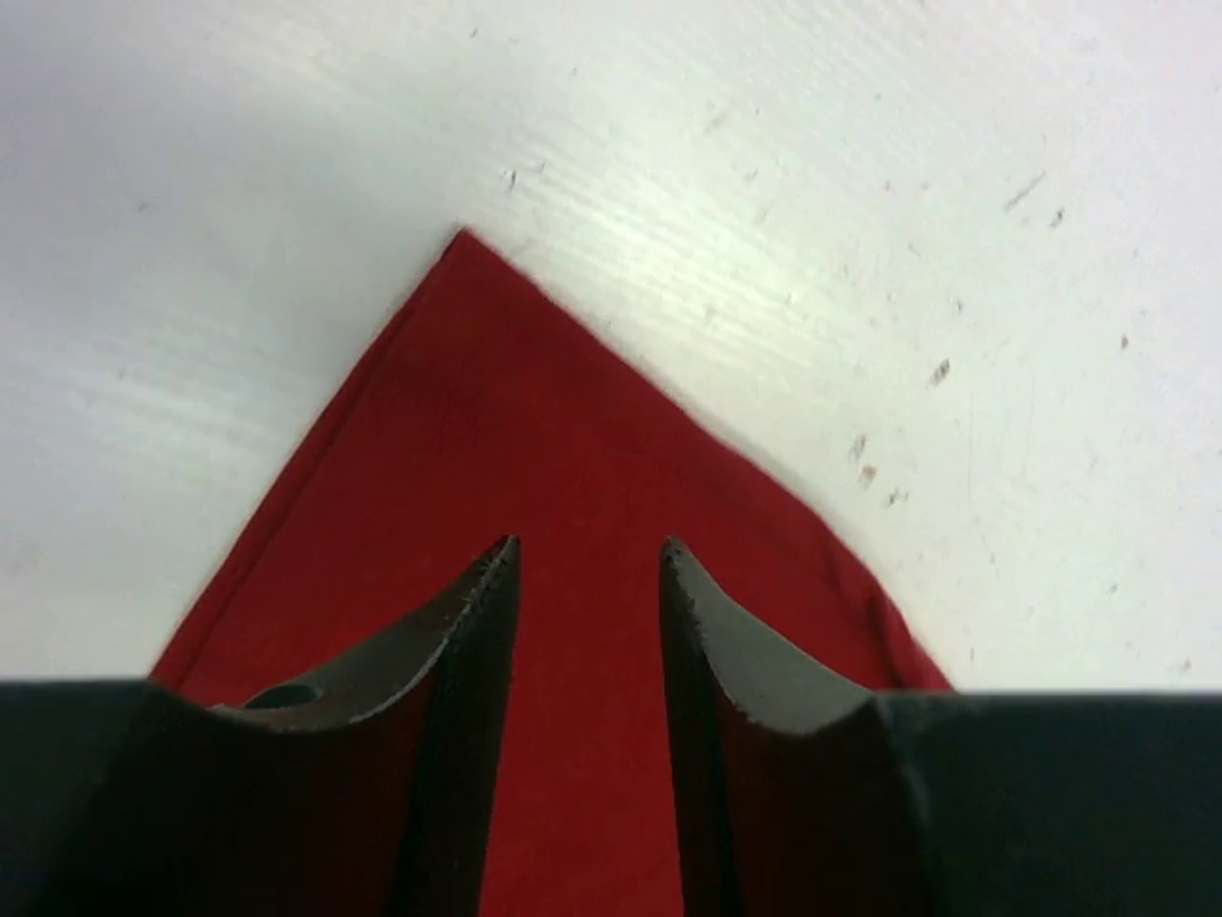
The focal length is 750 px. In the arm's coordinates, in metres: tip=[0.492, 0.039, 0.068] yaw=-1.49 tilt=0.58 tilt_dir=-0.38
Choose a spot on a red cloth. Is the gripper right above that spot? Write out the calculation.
Red cloth: at (485, 421)
Where the gripper would land: (532, 492)
Gap right in the picture ≈ -0.011 m
Gap up in the picture ≈ 0.020 m
Picture right, in the arm's axes = (cos(yaw), sin(yaw)) = (cos(-1.49), sin(-1.49)) = (0.081, -0.997)
Picture up, in the arm's axes = (-sin(yaw), cos(yaw)) = (0.997, 0.081)
Move = gap right × picture right + gap up × picture up = -0.011 × (0.081, -0.997) + 0.020 × (0.997, 0.081) = (0.019, 0.013) m
Goal = tip + move = (0.492, 0.039) + (0.019, 0.013) = (0.511, 0.052) m
Distance to move = √(0.019² + 0.013²) = 0.023 m
Lined up (within 0.02 m)? 0.023 ≥ 0.02, so no
